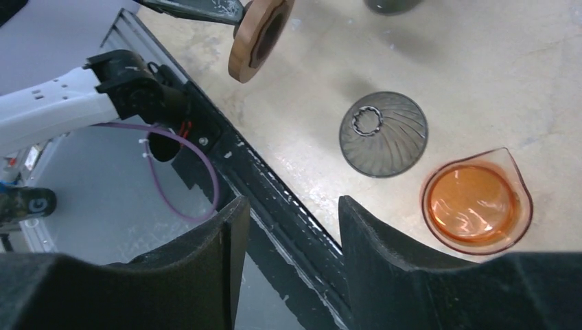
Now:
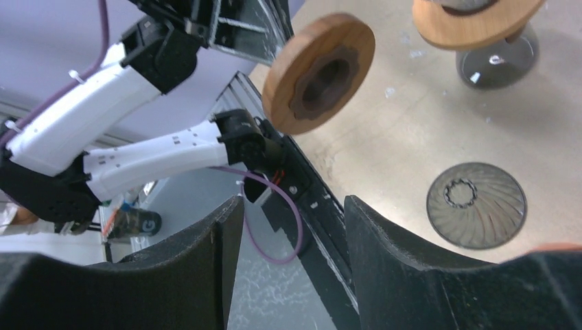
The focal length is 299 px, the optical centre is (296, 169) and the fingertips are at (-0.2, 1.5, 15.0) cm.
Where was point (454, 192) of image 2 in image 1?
[361, 121]
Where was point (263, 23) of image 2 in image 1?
out of view
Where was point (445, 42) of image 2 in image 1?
out of view
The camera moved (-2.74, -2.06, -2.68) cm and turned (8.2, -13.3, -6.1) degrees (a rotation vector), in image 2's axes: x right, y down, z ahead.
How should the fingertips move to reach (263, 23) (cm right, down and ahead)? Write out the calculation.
In image 1: out of view, so can't triangulate
Depth by eye ≈ 22.6 cm
Right of the camera = (x − centre x) × depth / focal length = (263 − 296) × 22.6 / 299 = -2.5 cm
Down from the camera = (y − centre y) × depth / focal length = (23 − 169) × 22.6 / 299 = -11.0 cm
Offset = (right, down, depth) − fingertips = (-2.5, -11.0, 22.6) − (-0.2, 1.5, 15.0) = (-2.3, -12.5, 7.6) cm
Would closing now pinch that exact spot? no
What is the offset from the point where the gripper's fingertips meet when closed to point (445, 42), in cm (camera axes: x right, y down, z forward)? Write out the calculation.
In image 1: out of view, so can't triangulate
Depth by eye ≈ 29.4 cm
Right of the camera ≈ 14.8 cm
Down from the camera ≈ -12.6 cm
Offset = (right, down, depth) − fingertips = (14.8, -12.6, 29.4) − (-0.2, 1.5, 15.0) = (15.0, -14.1, 14.4) cm
Would closing now pinch that exact spot? no
